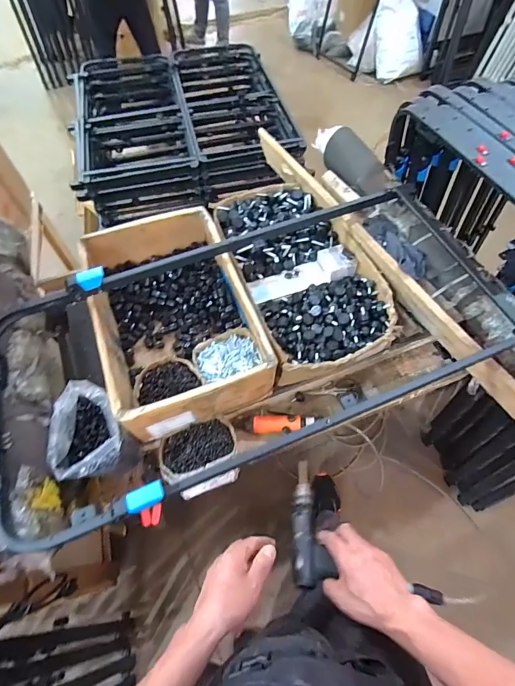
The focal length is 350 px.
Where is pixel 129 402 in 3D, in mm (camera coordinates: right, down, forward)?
(-291, 136, 801)

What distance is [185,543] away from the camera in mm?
1329

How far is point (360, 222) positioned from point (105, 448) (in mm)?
834

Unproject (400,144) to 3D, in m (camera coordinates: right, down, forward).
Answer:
(0.416, -0.577, 1.020)

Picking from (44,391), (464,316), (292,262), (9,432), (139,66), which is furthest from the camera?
(139,66)

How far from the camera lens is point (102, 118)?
180.8 centimetres

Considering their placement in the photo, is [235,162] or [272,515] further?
[235,162]

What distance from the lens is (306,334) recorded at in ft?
2.827

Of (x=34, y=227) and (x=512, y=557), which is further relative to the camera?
(x=512, y=557)

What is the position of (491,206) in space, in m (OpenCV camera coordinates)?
(0.907, -0.532, 1.365)

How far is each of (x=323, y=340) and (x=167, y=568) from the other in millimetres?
1056

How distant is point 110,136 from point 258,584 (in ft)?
7.087

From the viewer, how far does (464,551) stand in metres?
1.342

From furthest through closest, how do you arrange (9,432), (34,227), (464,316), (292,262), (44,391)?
(34,227) > (292,262) > (464,316) > (44,391) > (9,432)

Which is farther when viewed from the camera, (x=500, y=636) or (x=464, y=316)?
(x=500, y=636)

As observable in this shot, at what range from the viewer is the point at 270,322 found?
2.883ft

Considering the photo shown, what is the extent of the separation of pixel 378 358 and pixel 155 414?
23.54 inches

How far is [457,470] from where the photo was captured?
1363 millimetres

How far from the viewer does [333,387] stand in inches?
36.92

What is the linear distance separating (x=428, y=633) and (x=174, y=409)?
52.5 cm

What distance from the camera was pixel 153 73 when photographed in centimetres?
215.2

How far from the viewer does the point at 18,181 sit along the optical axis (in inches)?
45.86

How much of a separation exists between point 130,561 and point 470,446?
128.9cm
